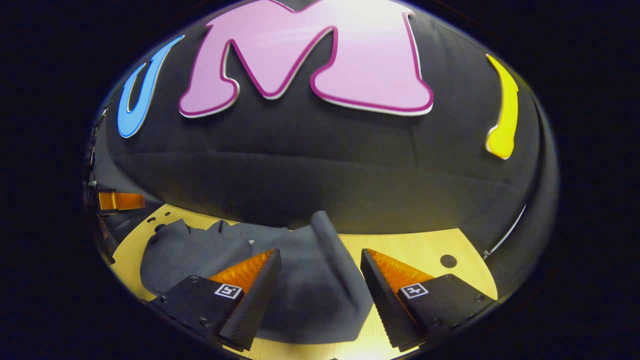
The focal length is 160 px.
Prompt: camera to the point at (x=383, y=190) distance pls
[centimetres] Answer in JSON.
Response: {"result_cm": 26.0}

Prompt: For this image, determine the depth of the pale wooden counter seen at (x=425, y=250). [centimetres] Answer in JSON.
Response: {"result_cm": 30.8}

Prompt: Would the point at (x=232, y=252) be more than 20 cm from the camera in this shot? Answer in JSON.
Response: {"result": true}

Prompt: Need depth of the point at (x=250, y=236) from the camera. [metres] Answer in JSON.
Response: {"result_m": 0.325}

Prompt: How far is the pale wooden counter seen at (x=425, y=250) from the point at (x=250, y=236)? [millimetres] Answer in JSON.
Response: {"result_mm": 426}

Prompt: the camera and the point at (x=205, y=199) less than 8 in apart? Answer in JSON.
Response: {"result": false}

